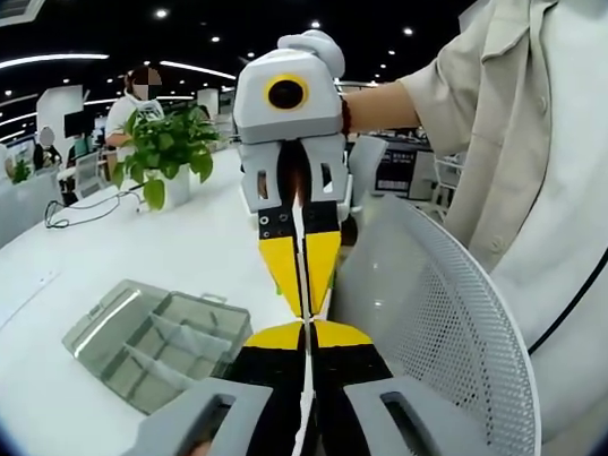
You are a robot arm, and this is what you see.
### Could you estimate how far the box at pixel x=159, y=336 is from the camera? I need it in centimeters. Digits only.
23.3

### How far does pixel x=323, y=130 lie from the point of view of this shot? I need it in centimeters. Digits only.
16.5

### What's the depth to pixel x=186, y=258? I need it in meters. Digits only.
0.420

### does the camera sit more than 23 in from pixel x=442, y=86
no

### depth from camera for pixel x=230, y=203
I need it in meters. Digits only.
0.692

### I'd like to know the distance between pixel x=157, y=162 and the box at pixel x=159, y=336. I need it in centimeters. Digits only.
51.1

